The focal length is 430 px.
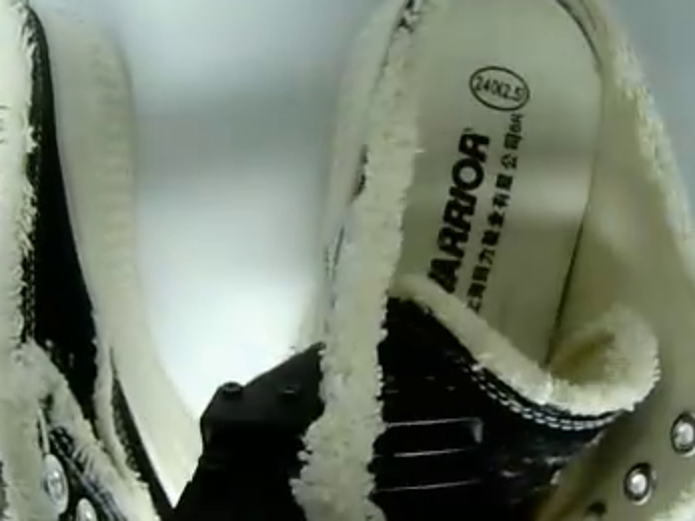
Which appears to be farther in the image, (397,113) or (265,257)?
(265,257)

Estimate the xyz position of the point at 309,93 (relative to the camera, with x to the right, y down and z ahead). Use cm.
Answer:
(-1.2, -5.2, 12.6)

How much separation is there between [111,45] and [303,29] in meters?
0.066

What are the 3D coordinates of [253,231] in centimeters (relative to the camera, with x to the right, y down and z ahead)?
(-3.0, -0.9, 13.3)

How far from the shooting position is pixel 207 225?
0.130 meters

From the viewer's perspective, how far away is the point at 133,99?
0.118 metres

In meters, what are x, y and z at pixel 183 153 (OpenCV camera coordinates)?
(-0.052, -0.033, 0.124)

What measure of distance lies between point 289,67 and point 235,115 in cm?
2.3

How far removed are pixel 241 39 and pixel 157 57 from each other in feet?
0.095

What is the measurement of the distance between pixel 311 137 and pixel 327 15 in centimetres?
4.2

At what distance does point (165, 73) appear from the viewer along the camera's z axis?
117 mm

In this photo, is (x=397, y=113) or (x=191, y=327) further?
(x=191, y=327)

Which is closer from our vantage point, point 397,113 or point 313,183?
point 397,113

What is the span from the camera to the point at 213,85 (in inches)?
4.76

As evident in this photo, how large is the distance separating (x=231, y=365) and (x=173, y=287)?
34 mm

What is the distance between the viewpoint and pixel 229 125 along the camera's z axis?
0.124 metres

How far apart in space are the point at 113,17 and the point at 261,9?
0.173ft

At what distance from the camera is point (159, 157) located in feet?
0.404

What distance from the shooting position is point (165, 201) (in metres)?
0.127

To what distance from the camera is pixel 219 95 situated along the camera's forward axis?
122 mm

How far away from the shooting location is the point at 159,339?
135 millimetres
